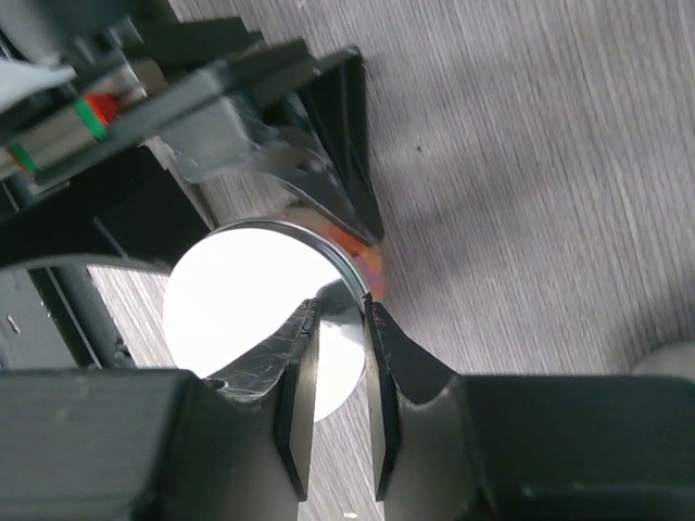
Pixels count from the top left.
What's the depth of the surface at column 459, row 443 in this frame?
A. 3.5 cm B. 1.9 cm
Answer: A.
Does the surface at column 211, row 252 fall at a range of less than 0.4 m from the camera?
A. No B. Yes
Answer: B.
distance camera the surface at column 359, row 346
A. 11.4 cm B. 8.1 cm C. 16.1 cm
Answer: C.
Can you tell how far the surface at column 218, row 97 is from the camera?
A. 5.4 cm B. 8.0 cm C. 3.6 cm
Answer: B.
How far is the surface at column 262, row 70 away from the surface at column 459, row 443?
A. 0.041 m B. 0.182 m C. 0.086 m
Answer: C.
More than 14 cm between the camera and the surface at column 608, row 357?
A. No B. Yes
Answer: B.
